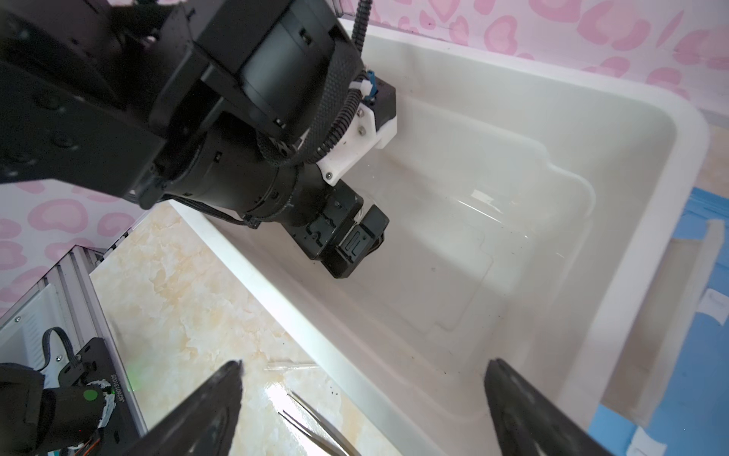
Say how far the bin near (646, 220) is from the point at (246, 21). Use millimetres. Approx. 202 millimetres.
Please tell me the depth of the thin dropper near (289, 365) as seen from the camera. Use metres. Approx. 0.31 metres.
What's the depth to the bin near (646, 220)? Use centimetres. Approx. 13 centimetres.
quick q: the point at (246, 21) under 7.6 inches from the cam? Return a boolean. True
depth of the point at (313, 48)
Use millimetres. Approx. 112 millimetres.
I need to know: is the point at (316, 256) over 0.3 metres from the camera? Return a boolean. False
